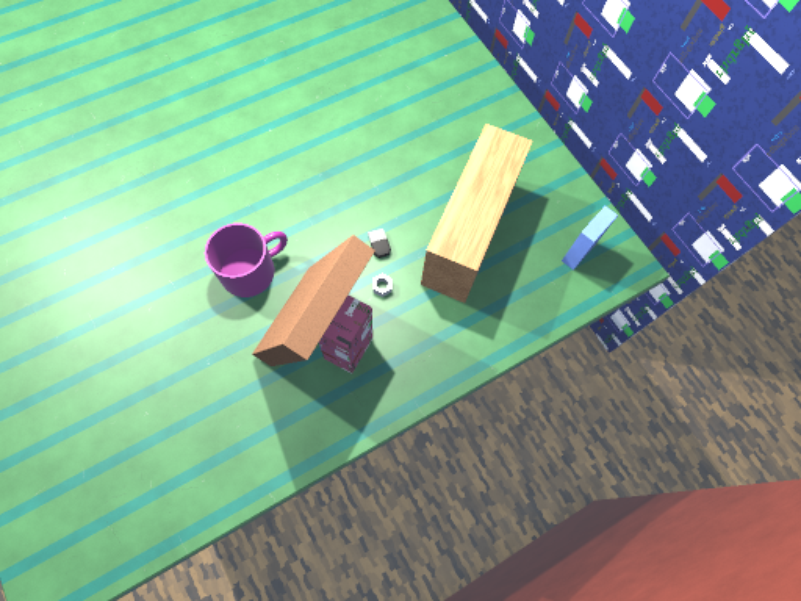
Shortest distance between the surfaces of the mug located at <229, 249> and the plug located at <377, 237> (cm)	11.2
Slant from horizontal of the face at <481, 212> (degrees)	0
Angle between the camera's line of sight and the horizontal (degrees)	68
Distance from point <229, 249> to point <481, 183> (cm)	34.8
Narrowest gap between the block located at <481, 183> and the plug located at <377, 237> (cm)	5.6
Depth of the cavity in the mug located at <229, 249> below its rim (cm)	6.5
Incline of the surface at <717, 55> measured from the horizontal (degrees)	90
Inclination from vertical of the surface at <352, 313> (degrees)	90
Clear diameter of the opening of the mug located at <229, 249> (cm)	7.1
